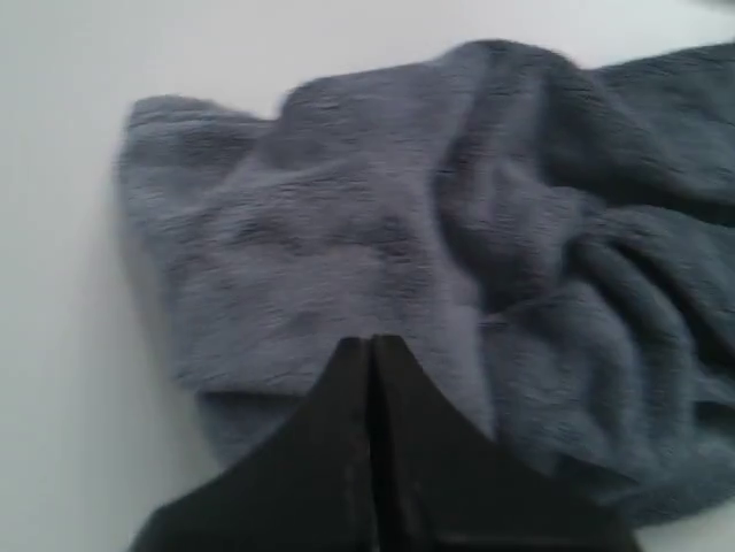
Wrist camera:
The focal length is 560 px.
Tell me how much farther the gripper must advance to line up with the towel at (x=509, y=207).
4.9 inches
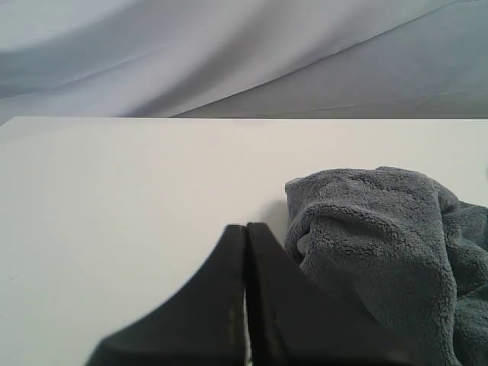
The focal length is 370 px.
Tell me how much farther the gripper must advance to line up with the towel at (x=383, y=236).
5.3 inches
